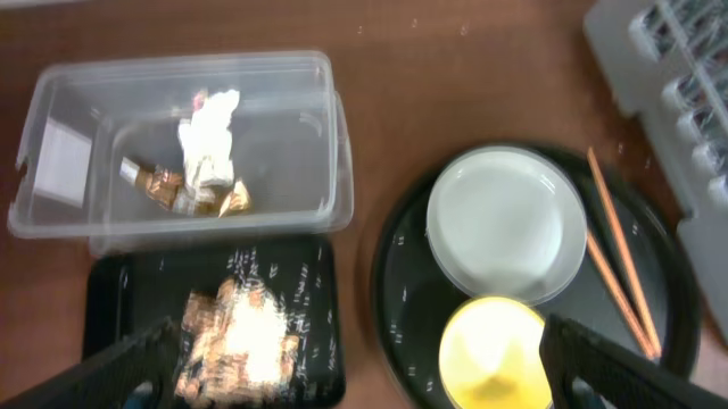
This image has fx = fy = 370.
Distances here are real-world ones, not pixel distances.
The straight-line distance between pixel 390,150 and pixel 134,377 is forty-three centimetres.
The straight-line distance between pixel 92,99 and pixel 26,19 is twenty-five centimetres.
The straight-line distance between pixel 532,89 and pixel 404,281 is thirty-two centimetres.
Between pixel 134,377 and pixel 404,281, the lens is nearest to pixel 134,377.
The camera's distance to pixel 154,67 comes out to forty centimetres.
